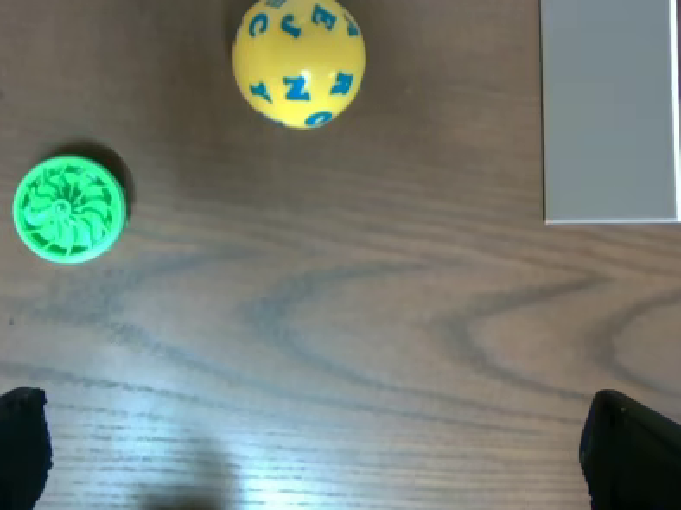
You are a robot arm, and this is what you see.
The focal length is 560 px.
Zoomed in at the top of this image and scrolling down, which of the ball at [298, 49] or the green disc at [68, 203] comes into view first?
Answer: The ball
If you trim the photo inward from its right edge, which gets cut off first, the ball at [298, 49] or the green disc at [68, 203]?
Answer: The ball
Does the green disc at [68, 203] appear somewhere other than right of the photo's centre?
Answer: Yes
